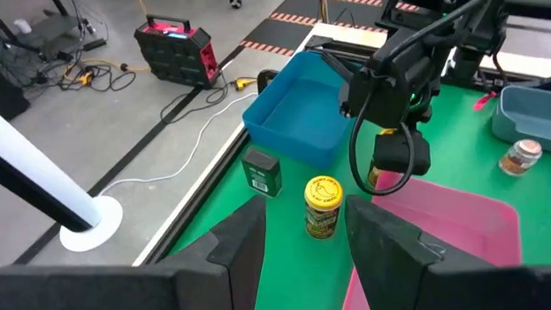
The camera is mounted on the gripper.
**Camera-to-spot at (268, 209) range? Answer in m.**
approximately 0.49 m

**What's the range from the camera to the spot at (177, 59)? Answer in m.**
approximately 1.99 m

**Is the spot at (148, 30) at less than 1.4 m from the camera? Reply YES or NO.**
NO

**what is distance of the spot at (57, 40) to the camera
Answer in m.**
approximately 2.74 m

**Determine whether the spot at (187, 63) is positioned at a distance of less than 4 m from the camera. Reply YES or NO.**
YES

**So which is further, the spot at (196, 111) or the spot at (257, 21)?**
the spot at (257, 21)

